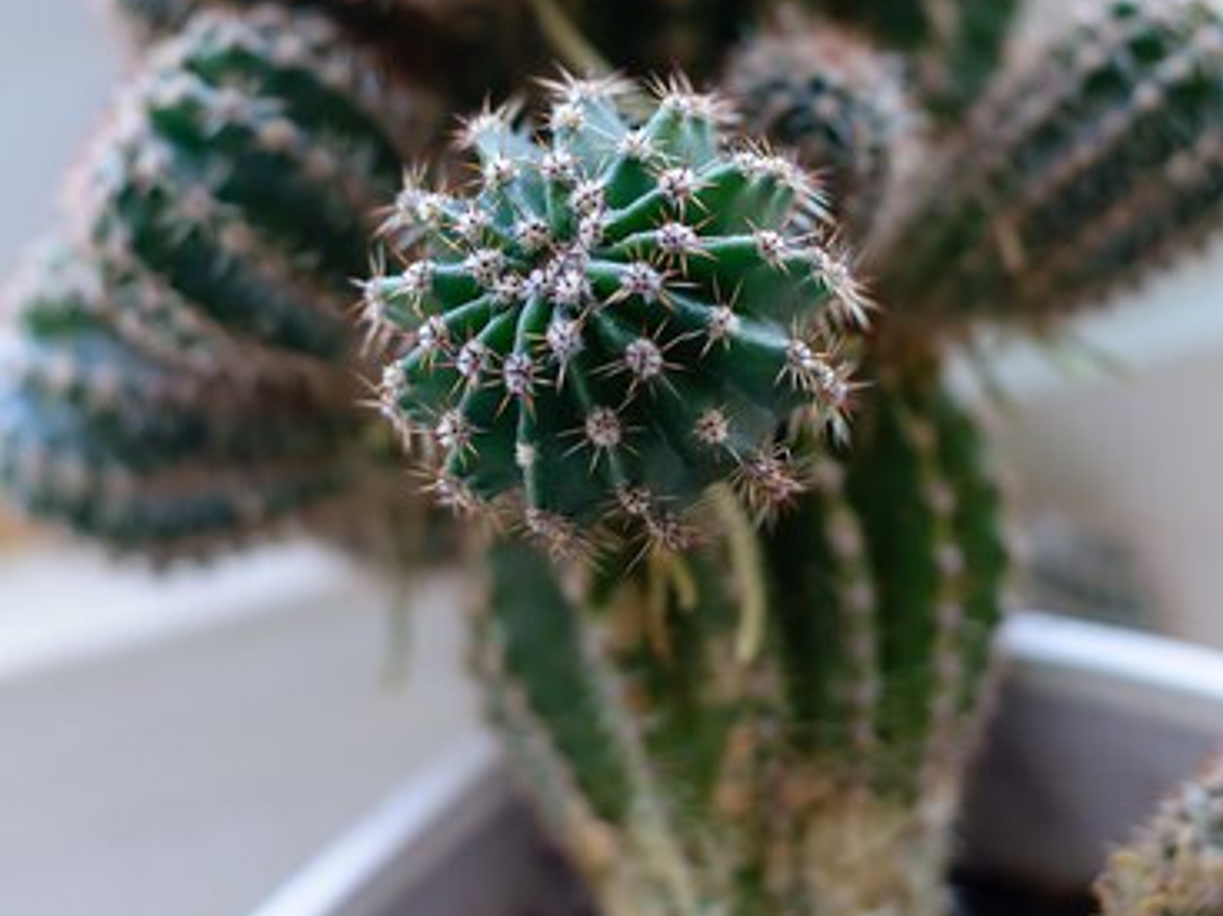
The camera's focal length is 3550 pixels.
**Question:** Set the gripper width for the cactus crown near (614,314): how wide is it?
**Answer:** 3.9cm

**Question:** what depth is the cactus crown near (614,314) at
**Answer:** 29.3cm

